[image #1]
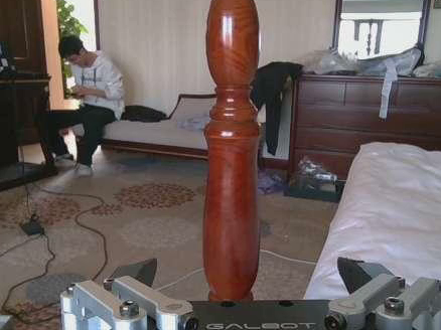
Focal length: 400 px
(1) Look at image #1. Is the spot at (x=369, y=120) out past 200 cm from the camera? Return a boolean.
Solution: True
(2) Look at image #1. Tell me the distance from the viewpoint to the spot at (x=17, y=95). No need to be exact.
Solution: 297 cm.
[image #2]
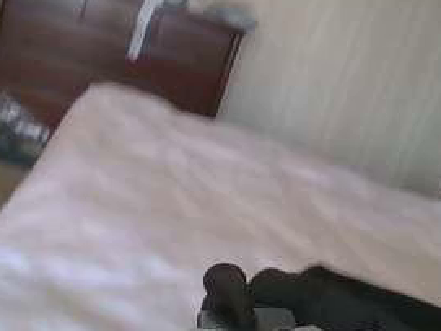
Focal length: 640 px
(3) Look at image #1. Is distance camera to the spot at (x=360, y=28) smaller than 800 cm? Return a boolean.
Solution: True
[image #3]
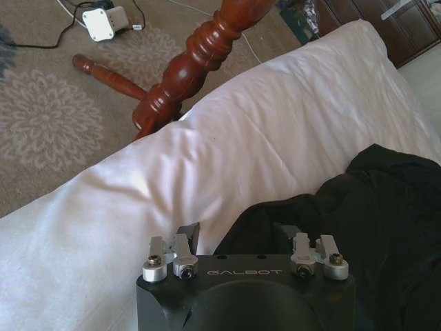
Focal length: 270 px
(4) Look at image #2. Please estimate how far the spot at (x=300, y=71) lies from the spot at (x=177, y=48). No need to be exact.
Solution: 89 cm.
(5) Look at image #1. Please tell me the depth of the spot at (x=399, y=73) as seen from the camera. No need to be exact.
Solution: 283 cm.
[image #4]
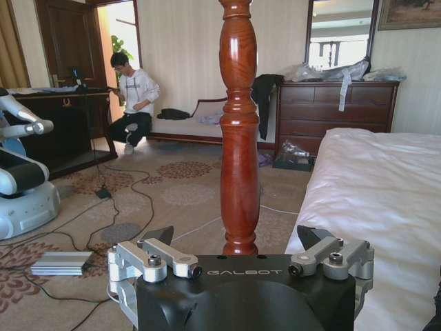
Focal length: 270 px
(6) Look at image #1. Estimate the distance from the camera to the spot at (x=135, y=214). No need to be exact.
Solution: 252 cm.
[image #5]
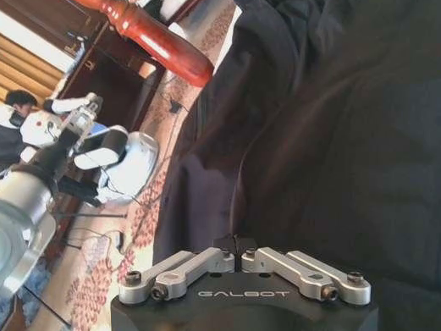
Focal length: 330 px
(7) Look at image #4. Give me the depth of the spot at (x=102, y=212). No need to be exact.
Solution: 198 cm.
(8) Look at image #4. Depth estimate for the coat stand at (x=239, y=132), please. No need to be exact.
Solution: 59 cm.
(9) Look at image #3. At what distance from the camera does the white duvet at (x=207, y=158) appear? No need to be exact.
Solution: 25 cm.
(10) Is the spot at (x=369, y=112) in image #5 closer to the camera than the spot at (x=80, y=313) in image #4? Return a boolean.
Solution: True
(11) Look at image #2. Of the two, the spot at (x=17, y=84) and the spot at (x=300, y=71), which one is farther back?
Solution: The spot at (x=300, y=71).
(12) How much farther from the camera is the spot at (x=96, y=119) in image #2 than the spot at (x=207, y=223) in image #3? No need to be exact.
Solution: 110 cm.
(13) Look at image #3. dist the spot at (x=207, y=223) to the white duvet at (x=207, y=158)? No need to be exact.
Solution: 6 cm.
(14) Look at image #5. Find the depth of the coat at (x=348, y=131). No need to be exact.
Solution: 34 cm.
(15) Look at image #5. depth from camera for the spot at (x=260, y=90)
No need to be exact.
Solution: 47 cm.
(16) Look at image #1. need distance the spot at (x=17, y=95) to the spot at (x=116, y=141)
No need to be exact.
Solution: 90 cm.
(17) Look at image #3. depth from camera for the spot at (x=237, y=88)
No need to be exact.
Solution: 37 cm.
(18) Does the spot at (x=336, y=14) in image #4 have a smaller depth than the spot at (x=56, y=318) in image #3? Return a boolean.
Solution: False
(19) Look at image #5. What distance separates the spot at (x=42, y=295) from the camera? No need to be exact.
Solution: 323 cm.
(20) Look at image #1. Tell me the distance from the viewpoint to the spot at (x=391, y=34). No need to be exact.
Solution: 317 cm.
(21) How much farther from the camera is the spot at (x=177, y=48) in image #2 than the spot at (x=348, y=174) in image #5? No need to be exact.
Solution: 282 cm.
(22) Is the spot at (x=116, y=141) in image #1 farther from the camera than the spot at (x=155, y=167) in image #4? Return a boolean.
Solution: True
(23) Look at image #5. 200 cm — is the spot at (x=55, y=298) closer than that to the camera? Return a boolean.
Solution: False
